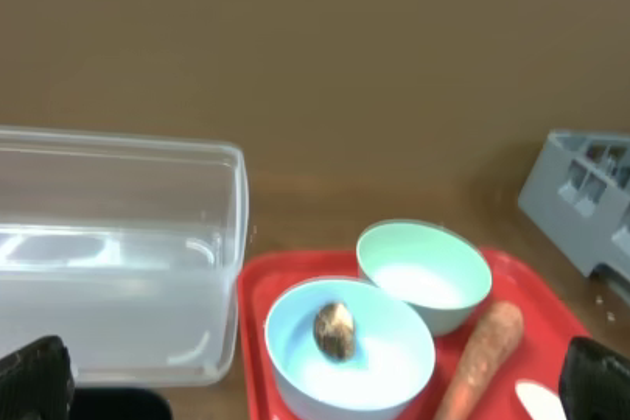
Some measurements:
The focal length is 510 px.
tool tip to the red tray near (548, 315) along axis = 0.30 metres
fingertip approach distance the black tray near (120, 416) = 0.14 metres
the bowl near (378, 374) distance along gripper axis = 0.21 metres
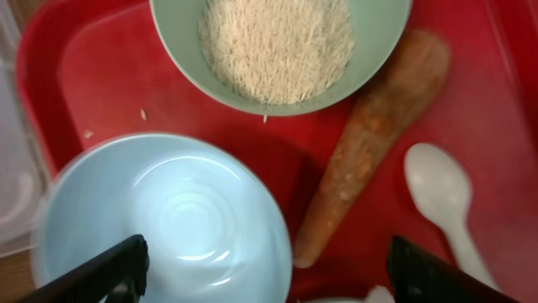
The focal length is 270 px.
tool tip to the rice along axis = 0.09 metres
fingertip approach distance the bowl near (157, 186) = 0.07 metres
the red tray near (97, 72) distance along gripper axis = 0.11 metres
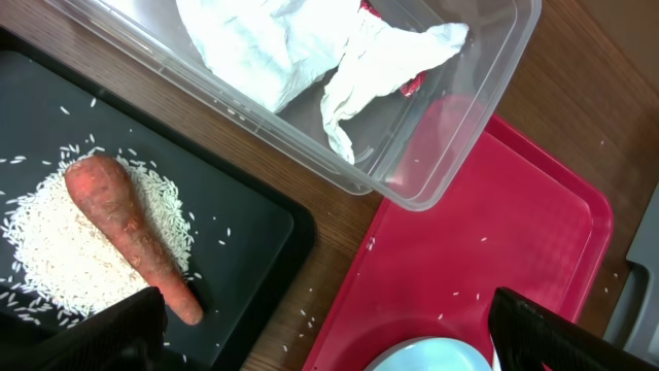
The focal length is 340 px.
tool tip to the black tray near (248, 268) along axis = 0.16 metres
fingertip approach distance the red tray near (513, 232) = 0.24 metres
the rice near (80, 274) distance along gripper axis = 0.12 metres
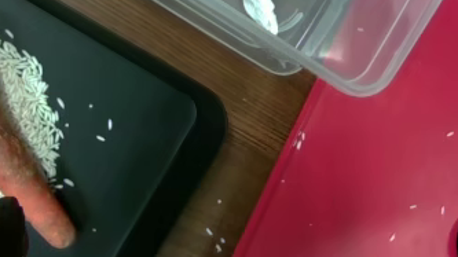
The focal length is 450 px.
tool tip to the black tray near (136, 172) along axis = 0.16 metres
